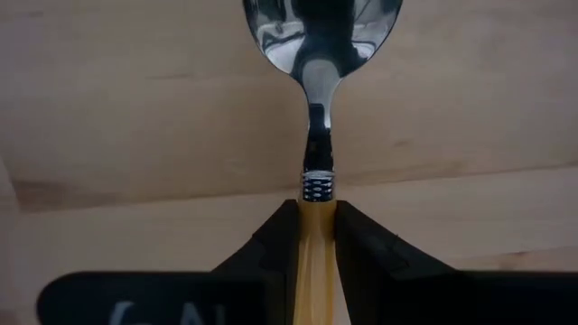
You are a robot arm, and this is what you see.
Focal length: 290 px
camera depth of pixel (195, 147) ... 12.4 cm.
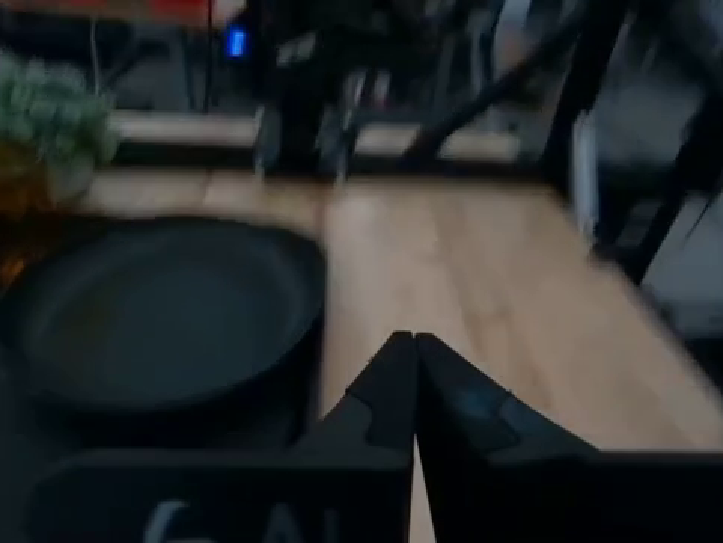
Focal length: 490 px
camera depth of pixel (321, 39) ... 40.4 cm.
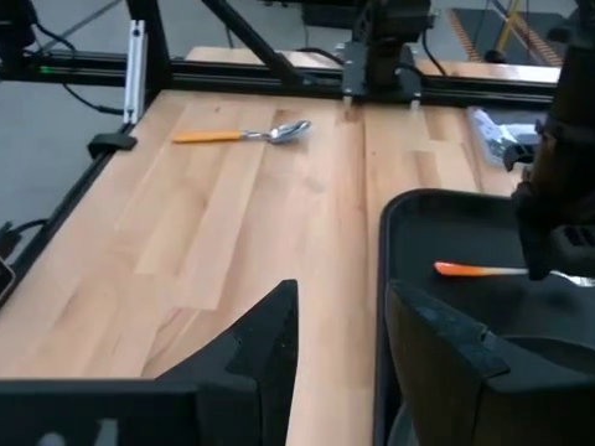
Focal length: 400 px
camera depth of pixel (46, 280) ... 38.4 cm.
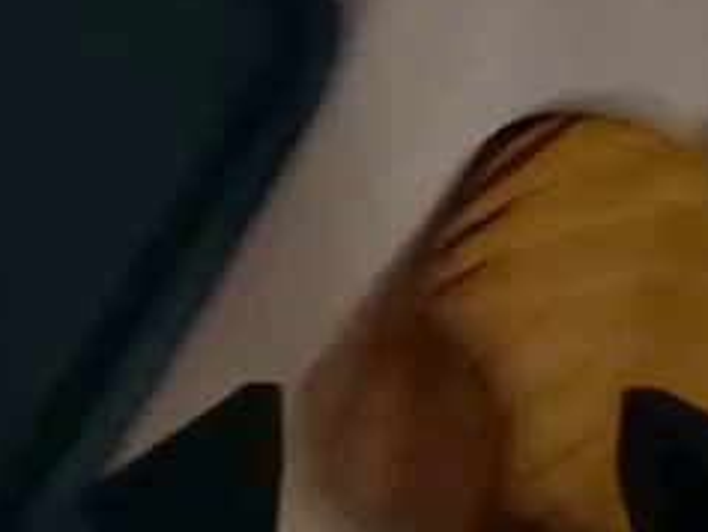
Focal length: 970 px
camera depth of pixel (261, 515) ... 9.7 cm.
